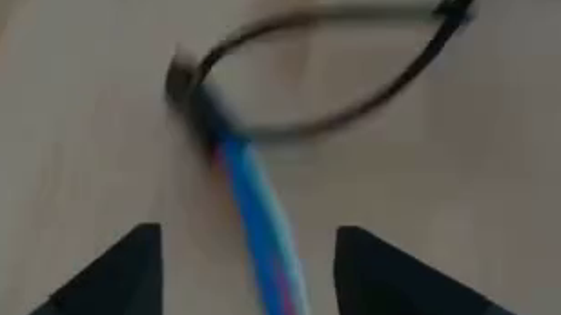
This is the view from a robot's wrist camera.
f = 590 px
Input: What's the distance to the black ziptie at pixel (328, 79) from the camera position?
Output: Around 23.4 centimeters.
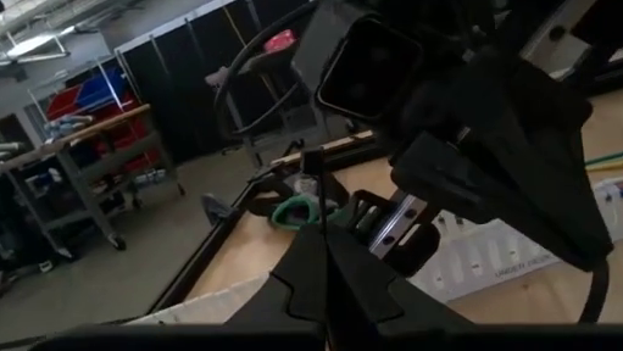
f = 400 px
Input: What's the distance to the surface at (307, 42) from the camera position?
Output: Around 19.2 centimeters.
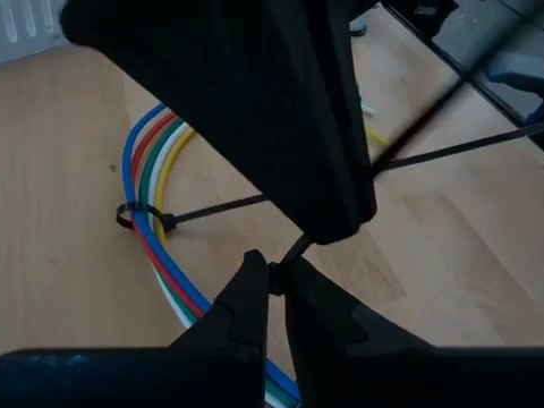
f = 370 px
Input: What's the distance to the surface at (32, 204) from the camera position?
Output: Around 18.2 centimeters.
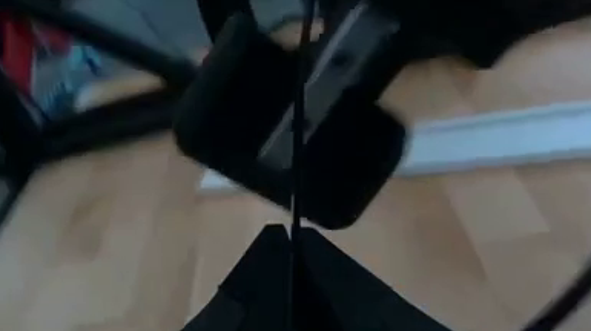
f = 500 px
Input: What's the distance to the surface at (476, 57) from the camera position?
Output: Around 13.0 centimeters.
